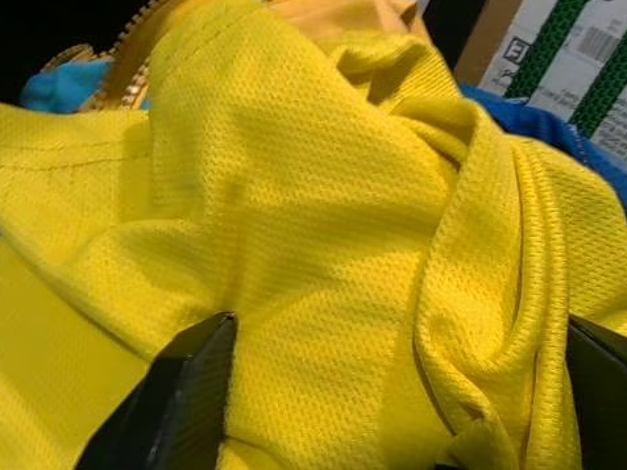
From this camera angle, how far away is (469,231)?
10.0 centimetres

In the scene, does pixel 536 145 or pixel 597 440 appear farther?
pixel 536 145

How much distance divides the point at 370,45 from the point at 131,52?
92 mm

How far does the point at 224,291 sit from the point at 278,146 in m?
0.03

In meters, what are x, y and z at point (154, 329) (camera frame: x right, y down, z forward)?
(-0.033, 0.020, 0.110)

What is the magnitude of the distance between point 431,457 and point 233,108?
0.251ft

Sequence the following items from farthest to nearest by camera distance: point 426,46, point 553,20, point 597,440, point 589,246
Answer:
point 553,20
point 426,46
point 589,246
point 597,440

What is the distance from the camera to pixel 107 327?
11.4 centimetres

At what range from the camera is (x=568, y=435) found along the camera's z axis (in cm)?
8.5

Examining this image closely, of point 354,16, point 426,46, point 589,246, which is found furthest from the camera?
point 354,16

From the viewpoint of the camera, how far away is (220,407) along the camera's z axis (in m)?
0.10

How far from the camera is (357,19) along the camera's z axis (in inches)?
6.68

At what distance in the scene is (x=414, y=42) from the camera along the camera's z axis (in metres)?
0.12

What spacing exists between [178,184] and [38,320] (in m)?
0.05

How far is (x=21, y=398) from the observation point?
0.12m

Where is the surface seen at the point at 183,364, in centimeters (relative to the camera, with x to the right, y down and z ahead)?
(-2.0, 2.0, 8.4)

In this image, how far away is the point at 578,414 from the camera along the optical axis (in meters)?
0.09

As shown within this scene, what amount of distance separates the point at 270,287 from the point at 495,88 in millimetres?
265

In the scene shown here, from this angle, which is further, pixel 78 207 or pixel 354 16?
pixel 354 16

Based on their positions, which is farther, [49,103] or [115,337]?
[49,103]

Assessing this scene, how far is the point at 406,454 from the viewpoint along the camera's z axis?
88 mm

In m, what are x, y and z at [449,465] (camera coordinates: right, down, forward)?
(0.022, 0.038, 0.085)

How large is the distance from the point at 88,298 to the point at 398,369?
6.7 cm
